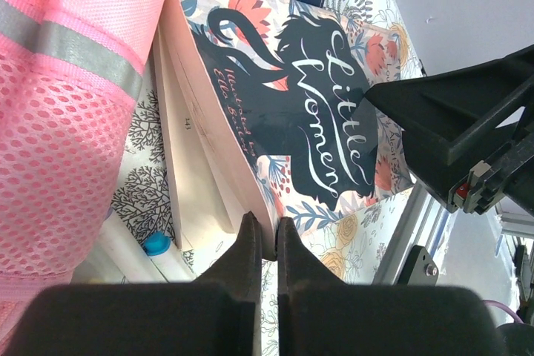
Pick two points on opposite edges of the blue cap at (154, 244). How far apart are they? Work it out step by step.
Real size ≈ 1.2 cm
Edges: (146, 252), (166, 236)
Size in the image = sqrt((166 - 146)^2 + (252 - 236)^2) = 26 px
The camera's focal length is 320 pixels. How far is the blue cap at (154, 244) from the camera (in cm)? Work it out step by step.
Depth = focal length * real size / size in the image = 320 * 1.2 / 26 = 14.8 cm
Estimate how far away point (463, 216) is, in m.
0.433
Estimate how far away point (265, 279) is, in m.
0.080
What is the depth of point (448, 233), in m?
0.404
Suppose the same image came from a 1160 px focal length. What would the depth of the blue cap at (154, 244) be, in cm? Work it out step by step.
Depth = focal length * real size / size in the image = 1160 * 1.2 / 26 = 53.5 cm
